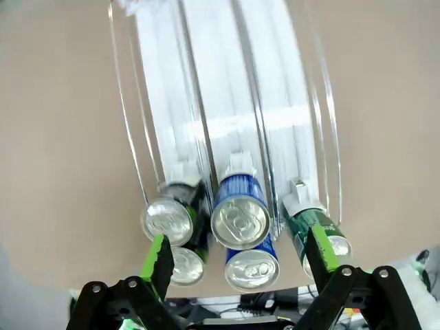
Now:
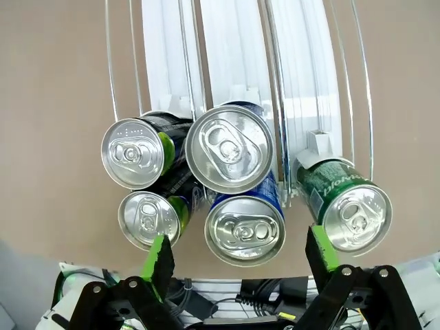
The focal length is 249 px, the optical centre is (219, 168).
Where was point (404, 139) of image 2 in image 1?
[370, 175]
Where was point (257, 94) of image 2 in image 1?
[250, 156]
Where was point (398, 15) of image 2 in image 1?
[368, 69]
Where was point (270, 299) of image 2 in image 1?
[266, 306]
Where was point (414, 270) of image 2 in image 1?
hidden
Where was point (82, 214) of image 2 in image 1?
[102, 253]
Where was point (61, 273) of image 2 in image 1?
[73, 299]
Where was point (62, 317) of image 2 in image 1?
out of view
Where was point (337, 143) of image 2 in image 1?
[314, 186]
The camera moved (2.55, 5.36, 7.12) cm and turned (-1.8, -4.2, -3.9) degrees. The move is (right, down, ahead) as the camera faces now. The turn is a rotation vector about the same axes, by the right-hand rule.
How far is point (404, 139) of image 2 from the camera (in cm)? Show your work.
Same point in image 1: (370, 175)
Lens distortion: too large to triangulate
Depth by eye ≈ 24.9 cm
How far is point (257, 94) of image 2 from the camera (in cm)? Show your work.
Same point in image 1: (250, 156)
Lens distortion: small
With the camera's turn undone = (250, 156) rotated by (1.8, 4.2, 3.9) degrees = (270, 151)
Shift in y = 151 - 94 = 57 px
Pixels from centre = 151 - 168 = -17 px
Depth = (focal length * move down - pixels from centre * move ahead) / shift = (249 * 5.36 - (-17) * 7.12) / 57 = (1334.64 - (-121.04)) / 57 = 1455.68 / 57 = 25.5 cm
